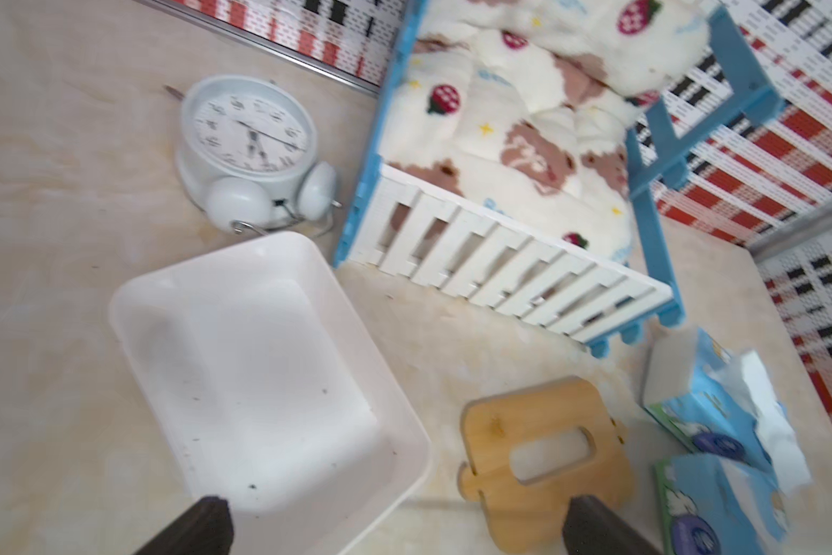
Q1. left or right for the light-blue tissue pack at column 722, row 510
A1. right

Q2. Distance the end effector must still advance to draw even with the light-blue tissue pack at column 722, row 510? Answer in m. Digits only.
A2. 0.145

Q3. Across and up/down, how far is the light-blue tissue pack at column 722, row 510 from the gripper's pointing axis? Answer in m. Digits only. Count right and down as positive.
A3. [0.286, 0.197]

